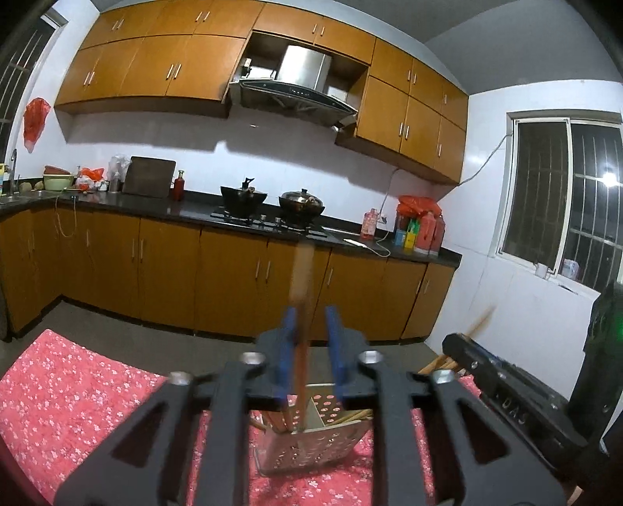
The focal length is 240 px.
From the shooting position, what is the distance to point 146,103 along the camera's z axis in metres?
1.16

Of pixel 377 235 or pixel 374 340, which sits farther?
pixel 377 235

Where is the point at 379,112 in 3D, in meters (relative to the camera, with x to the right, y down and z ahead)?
(0.495, -1.025, 1.469)

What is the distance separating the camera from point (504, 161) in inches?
52.43

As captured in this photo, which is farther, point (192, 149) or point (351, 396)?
point (192, 149)

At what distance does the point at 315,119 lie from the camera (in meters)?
1.64

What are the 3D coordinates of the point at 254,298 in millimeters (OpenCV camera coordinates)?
(-335, 262, 1374)

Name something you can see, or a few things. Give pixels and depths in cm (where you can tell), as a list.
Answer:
- perforated metal utensil holder (312, 448): 20.8 cm
- counter (188, 209)
- red floral cloth (78, 409)
- blurred wooden chopstick (302, 292)

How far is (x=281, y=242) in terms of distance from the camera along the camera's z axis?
1.33 metres

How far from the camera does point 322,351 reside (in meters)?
1.56

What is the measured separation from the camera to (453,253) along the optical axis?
182.3 cm

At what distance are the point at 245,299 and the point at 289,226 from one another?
20.26 inches

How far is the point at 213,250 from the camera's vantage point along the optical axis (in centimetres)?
123.8

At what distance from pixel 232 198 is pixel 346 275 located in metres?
0.85

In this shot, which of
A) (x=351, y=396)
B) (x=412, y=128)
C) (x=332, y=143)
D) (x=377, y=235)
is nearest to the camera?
(x=351, y=396)

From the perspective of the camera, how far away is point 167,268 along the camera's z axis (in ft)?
3.90

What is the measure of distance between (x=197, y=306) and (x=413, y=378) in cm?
144.2

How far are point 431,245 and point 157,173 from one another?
2295mm
